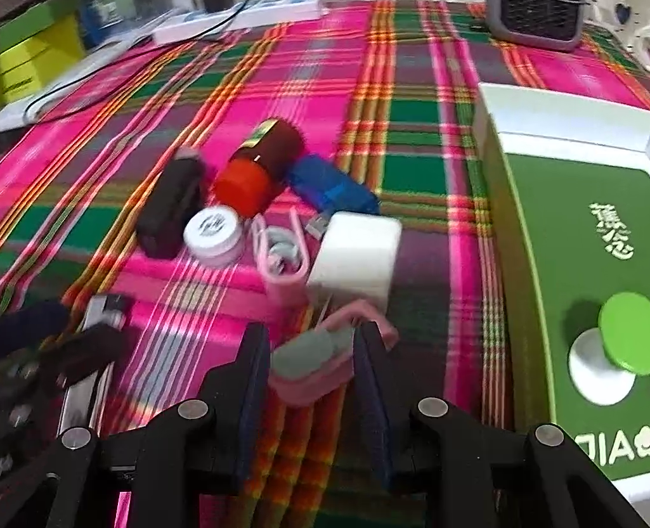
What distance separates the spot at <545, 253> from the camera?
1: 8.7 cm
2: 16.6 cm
2: 16.6 cm
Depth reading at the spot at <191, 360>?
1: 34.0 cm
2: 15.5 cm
2: 15.5 cm
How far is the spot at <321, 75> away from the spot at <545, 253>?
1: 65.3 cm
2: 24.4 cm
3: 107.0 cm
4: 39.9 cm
2: 24.4 cm
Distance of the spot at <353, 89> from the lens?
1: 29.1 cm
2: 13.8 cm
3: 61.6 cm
1: 29.1 cm
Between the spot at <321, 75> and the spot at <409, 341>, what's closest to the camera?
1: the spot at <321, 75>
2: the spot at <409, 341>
2: the spot at <409, 341>
